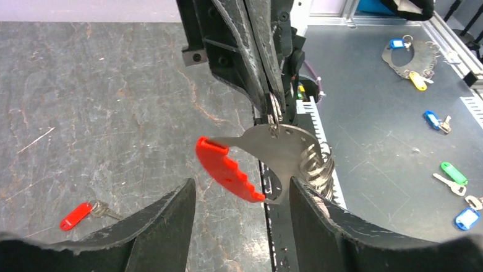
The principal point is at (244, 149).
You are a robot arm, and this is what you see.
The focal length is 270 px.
(1) Tell me the x, y and z of the red key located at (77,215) as seen from the camera, in metres, with x right, y up, z backward.
Solution: (-0.248, -0.097, -0.393)
(2) where is the grey coil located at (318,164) relative to the camera? answer as x, y, z in metres, using x right, y up, z backward.
Solution: (0.037, -0.008, -0.137)
